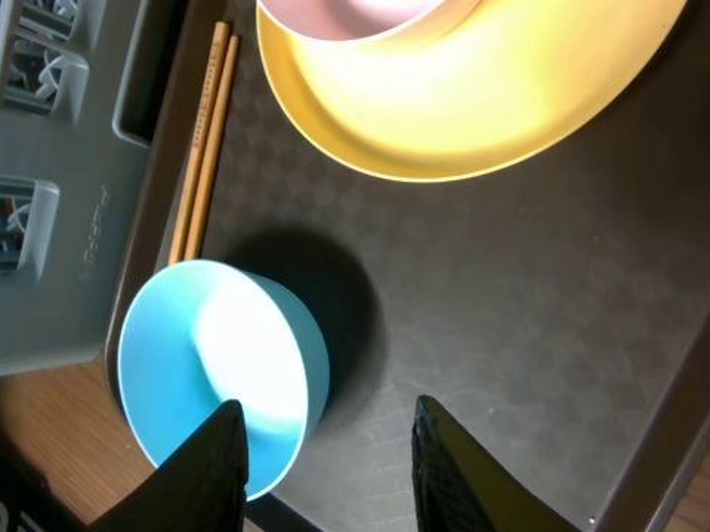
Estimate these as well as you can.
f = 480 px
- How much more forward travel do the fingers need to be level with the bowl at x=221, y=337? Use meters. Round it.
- 0.17 m
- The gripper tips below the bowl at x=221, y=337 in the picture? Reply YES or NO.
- YES
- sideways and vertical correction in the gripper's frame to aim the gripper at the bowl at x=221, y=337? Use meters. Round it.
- left 0.06 m; down 0.09 m
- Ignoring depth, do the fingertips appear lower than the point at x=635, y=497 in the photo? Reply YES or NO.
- NO
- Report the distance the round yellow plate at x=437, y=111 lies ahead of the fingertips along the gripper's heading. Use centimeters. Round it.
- 16 cm
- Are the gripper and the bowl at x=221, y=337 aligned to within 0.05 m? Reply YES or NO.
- NO
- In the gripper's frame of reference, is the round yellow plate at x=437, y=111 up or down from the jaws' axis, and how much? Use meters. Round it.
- up 0.04 m
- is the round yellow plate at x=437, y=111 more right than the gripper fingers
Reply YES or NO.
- YES
